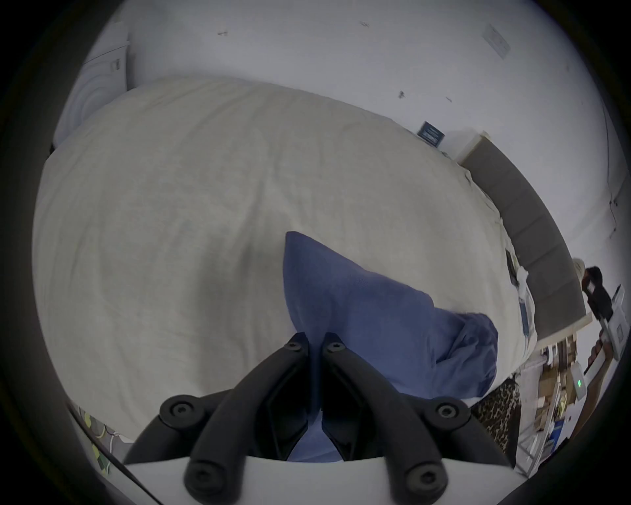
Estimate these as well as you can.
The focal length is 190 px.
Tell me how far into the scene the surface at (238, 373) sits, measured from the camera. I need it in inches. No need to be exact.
6
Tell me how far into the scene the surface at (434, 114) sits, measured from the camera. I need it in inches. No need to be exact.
30
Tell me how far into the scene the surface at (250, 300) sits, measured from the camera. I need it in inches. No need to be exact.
7
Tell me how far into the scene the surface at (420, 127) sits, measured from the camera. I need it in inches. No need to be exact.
33
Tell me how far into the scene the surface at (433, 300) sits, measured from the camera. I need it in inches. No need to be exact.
10
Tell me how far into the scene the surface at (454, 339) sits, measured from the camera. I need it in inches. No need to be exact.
9
